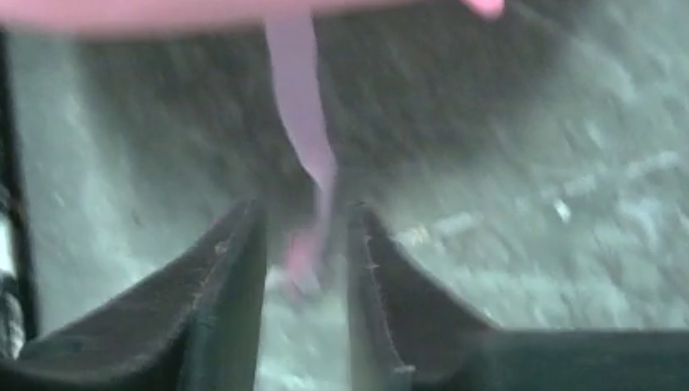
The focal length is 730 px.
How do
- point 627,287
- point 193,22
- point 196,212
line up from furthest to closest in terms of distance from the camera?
1. point 196,212
2. point 627,287
3. point 193,22

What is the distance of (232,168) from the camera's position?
1.210ft

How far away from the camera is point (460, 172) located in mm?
358

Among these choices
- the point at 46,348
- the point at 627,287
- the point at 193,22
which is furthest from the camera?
the point at 627,287

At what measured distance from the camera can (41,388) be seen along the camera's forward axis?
4.5 centimetres

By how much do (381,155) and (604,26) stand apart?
0.444 ft

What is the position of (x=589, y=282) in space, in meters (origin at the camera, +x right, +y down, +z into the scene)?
(0.111, 0.039, 0.338)

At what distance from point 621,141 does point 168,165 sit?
226 millimetres

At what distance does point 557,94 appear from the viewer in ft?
1.195

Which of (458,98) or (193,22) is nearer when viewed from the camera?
(193,22)

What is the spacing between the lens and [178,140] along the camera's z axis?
37.6 cm

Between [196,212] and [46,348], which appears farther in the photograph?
[196,212]

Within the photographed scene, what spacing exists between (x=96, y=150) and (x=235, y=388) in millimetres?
278

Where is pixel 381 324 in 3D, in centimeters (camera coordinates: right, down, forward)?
(0.4, 1.5, 8.8)

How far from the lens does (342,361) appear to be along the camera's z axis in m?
0.338

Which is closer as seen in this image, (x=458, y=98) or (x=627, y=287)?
(x=627, y=287)

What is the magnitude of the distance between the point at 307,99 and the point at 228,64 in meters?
0.049

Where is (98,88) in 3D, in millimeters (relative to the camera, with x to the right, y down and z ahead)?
(-134, -58, 388)

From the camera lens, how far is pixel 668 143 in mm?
353

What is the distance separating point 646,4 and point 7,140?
346 mm

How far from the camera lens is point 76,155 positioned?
0.378 meters

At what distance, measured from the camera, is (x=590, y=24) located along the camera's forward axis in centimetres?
37.3

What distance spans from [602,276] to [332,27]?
183mm
